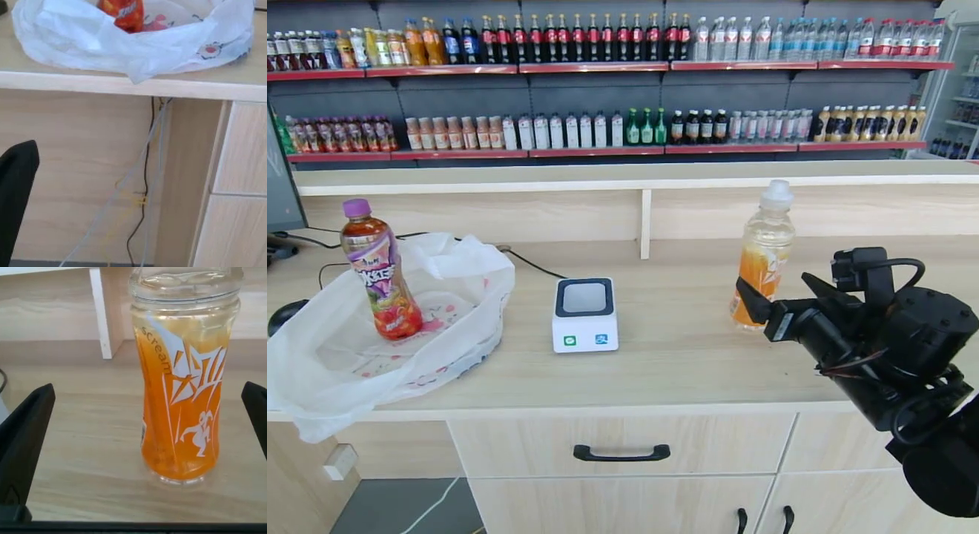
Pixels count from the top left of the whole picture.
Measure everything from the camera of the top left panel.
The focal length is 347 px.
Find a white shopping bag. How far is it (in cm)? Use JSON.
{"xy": [74, 32], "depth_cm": 28.9}
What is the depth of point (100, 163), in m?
1.02
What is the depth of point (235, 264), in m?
0.55
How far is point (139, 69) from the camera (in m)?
0.28
